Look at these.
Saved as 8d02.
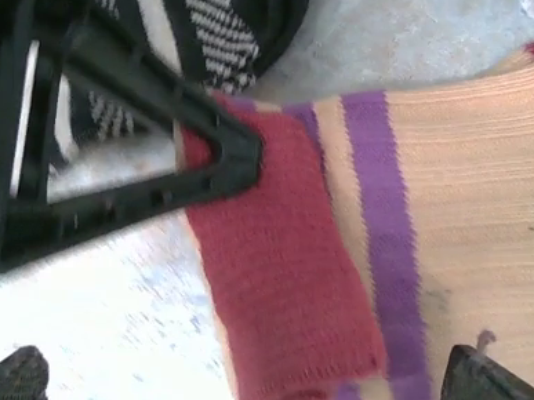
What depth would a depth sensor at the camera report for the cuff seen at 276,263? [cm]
14.0cm.
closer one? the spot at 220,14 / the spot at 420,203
The spot at 420,203.
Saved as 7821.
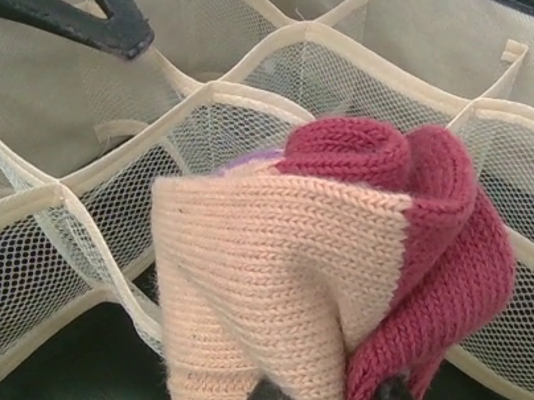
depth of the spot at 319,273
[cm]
7.5cm.
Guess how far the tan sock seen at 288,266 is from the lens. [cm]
7.6cm.
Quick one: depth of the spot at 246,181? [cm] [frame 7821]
8.0cm.
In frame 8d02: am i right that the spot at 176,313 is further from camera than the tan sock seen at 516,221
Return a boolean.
True
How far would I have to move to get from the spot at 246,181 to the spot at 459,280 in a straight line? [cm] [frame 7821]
3.7cm.
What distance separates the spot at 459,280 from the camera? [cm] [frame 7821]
7.9cm.
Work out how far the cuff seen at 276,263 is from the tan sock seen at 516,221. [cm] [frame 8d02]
6.6cm.
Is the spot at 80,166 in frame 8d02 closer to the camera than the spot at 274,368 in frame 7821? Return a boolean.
False
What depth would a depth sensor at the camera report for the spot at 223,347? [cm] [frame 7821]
9.0cm.
